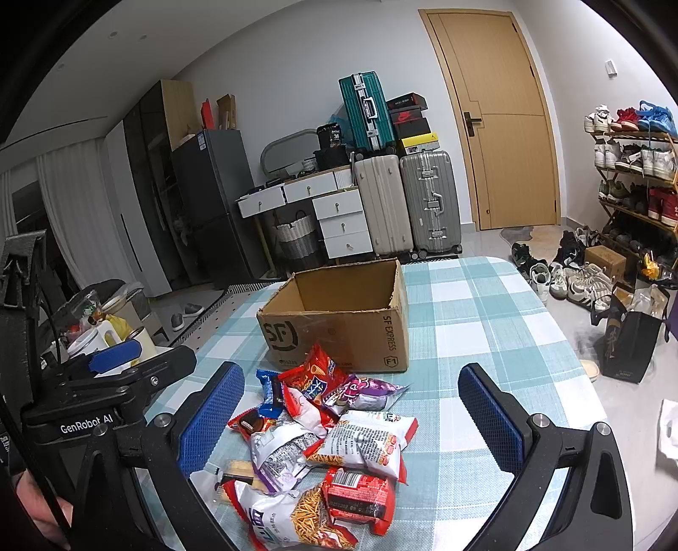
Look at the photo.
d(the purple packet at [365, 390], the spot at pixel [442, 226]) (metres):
1.632
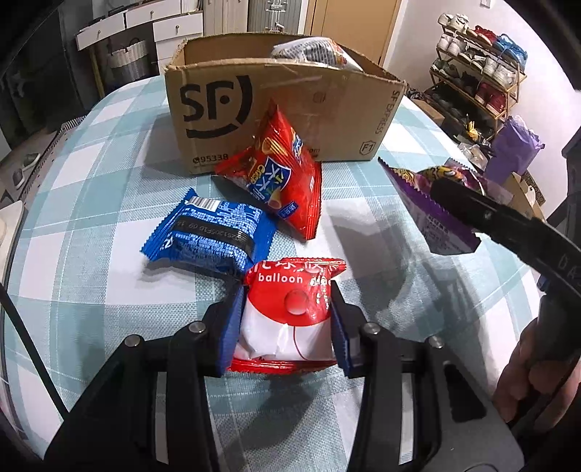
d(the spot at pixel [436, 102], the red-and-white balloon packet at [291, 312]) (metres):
1.788
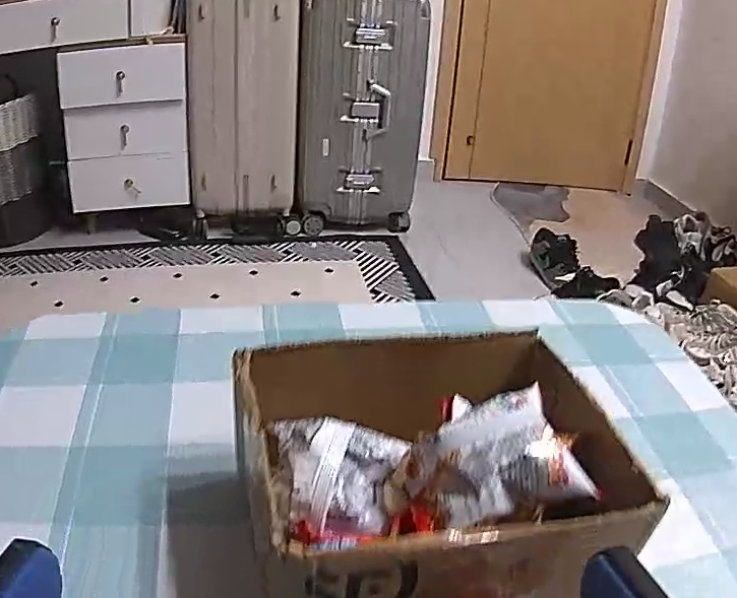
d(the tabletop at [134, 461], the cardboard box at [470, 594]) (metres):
0.258
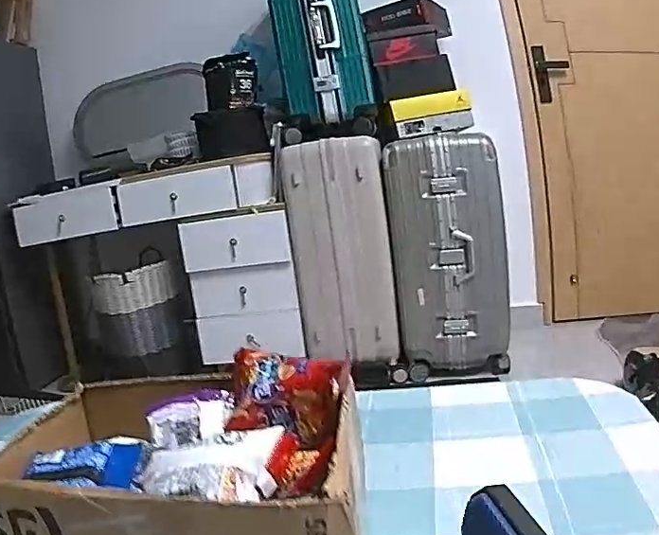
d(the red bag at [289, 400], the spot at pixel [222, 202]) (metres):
1.534
